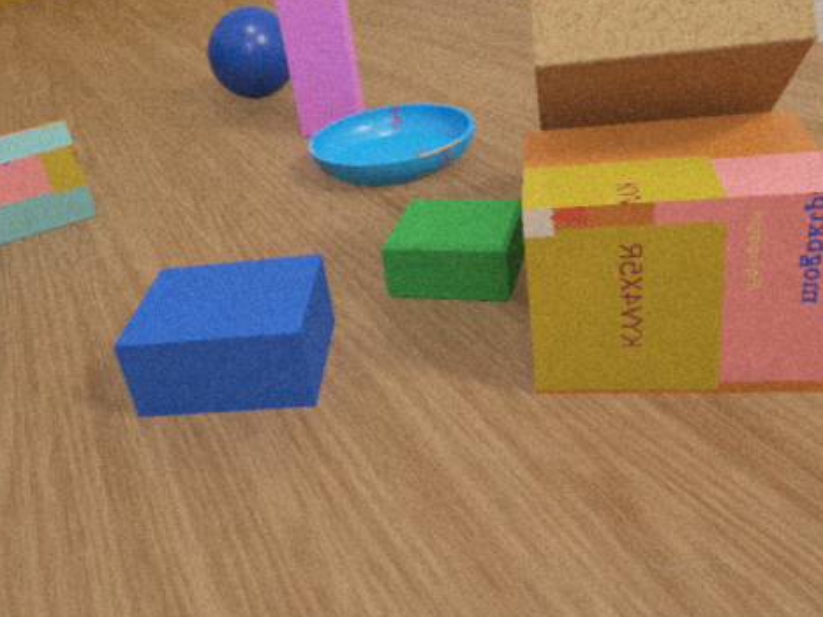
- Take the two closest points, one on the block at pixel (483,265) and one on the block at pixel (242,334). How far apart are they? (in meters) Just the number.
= 0.020
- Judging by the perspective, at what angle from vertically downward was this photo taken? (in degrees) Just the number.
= 58
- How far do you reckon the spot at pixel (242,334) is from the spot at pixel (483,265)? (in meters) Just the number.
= 0.082
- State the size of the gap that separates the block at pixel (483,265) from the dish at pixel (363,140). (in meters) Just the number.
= 0.051
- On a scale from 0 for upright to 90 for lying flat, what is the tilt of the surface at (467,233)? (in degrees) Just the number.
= 90
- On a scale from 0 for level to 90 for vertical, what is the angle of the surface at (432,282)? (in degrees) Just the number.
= 90
